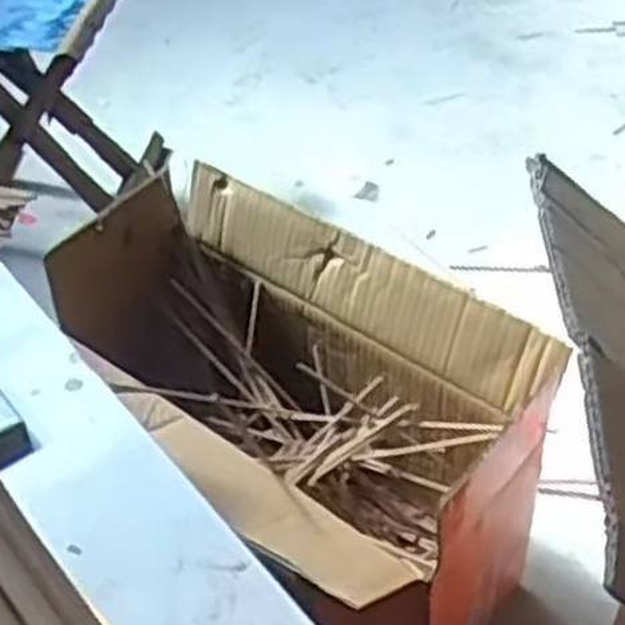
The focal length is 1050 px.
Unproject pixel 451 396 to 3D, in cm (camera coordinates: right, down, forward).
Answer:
(11.6, 7.0, 87.1)

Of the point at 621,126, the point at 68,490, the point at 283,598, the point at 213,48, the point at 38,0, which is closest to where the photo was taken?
the point at 283,598

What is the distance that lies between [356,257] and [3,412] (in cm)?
39.1

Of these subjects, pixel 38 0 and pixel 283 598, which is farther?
pixel 38 0

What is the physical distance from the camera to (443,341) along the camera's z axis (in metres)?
0.851

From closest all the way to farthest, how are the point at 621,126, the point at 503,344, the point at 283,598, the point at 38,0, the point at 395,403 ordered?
1. the point at 283,598
2. the point at 503,344
3. the point at 395,403
4. the point at 38,0
5. the point at 621,126

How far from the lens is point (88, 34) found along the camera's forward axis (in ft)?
3.952

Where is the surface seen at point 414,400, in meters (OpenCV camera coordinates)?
(0.088, 0.077, 0.911)

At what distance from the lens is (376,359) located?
92.0 cm

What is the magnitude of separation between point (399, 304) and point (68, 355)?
34.0 cm

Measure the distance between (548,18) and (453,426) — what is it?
1.074m

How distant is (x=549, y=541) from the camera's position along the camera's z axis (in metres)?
0.970

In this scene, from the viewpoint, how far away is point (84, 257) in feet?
3.000

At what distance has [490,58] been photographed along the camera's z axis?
1.695 meters

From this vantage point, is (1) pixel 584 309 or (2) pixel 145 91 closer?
(1) pixel 584 309

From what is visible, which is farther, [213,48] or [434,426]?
[213,48]

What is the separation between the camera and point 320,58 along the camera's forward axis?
1677 mm

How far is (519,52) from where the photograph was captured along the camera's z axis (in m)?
1.690

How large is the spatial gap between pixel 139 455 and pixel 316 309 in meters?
0.402

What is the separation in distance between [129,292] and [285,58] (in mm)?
841

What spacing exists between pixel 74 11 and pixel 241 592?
95.3 cm

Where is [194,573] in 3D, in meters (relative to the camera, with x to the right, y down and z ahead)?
(-0.056, 0.124, 0.497)

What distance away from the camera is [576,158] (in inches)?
59.72
